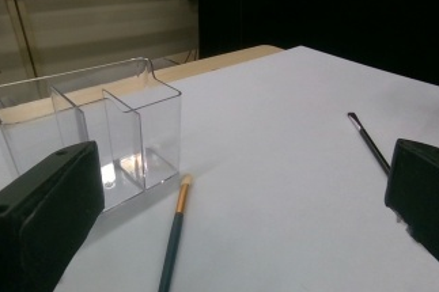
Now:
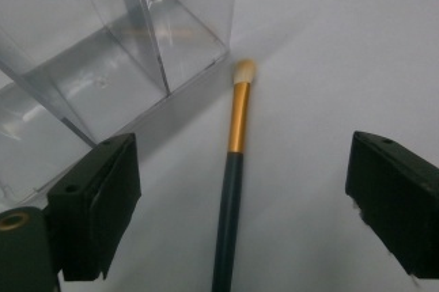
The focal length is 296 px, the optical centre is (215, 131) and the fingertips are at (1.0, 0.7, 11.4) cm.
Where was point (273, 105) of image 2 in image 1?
[203, 196]
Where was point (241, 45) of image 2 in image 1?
[185, 170]
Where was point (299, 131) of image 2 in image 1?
[217, 207]
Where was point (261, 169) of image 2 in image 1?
[194, 228]
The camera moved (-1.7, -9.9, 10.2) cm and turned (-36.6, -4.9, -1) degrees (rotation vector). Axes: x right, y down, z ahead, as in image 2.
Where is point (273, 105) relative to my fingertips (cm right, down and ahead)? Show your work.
Match in image 1: (203, 196)
Lens distortion: small
With the camera's turn undone = (203, 196) rotated by (36.6, 4.9, 1) degrees = (230, -2)
Parallax in y = -2 - 105 = -107 px
Pixels from centre = -2 - 131 = -133 px
Depth = (focal length * move down - pixels from centre * move ahead) / parallax = (296 * (-9.9) - (-133) * 10.2) / (-107) = (-2930.4 - (-1356.6)) / (-107) = -1573.8 / (-107) = 14.7 cm
Right of the camera = (x - centre x) * depth / focal length = (273 - 215) * 14.7 / 296 = 2.9 cm
Down from the camera = (y - centre y) * depth / focal length = (105 - 131) * 14.7 / 296 = -1.3 cm
Offset = (right, down, depth) - fingertips = (2.9, -1.3, 14.7) - (1.0, 0.7, 11.4) = (1.9, -2.0, 3.3) cm
Between the fingers? no
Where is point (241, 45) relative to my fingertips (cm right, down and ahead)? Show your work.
Match in image 1: (185, 170)
Lens distortion: small
With the camera's turn undone = (185, 170) rotated by (36.6, 4.9, 1) degrees = (210, -34)
Parallax in y = -34 - 45 = -79 px
Pixels from centre = -34 - 131 = -165 px
Depth = (focal length * move down - pixels from centre * move ahead) / parallax = (296 * (-9.9) - (-165) * 10.2) / (-79) = (-2930.4 - (-1683)) / (-79) = -1247.4 / (-79) = 15.8 cm
Right of the camera = (x - centre x) * depth / focal length = (241 - 215) * 15.8 / 296 = 1.4 cm
Down from the camera = (y - centre y) * depth / focal length = (45 - 131) * 15.8 / 296 = -4.6 cm
Offset = (right, down, depth) - fingertips = (1.4, -4.6, 15.8) - (1.0, 0.7, 11.4) = (0.4, -5.3, 4.4) cm
Between the fingers? no
